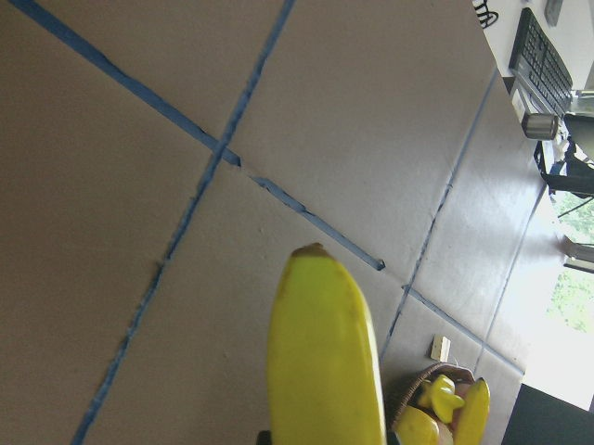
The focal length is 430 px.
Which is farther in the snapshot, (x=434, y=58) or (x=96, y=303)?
(x=434, y=58)

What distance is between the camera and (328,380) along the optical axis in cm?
12.9

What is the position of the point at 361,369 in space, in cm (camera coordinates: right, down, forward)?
(2.0, 4.4, 13.2)

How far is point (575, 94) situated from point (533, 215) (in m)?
0.58

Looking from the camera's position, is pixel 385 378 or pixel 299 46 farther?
pixel 385 378

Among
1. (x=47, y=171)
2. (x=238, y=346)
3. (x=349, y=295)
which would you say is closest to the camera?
(x=349, y=295)

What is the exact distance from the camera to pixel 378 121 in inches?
20.48

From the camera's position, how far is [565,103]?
1.27 meters

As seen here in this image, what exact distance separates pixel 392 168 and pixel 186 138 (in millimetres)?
300

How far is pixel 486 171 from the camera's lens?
2.530 feet

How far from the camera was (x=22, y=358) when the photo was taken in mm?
295

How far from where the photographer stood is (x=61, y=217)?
11.62 inches

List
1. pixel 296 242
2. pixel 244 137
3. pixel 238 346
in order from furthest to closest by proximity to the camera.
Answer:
pixel 296 242
pixel 238 346
pixel 244 137

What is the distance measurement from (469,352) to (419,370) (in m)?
0.21

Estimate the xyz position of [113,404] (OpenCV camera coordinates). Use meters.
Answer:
(-0.149, 0.146, 0.350)

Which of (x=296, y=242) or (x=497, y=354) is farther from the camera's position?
(x=497, y=354)

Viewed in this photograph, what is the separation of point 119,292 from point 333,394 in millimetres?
255

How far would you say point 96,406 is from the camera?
34.0cm

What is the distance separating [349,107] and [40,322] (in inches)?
14.05

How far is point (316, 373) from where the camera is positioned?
13.0 centimetres

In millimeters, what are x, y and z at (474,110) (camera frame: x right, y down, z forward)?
(284, -183, 691)

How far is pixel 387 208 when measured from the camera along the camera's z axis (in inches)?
22.52

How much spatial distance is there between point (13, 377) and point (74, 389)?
0.05m
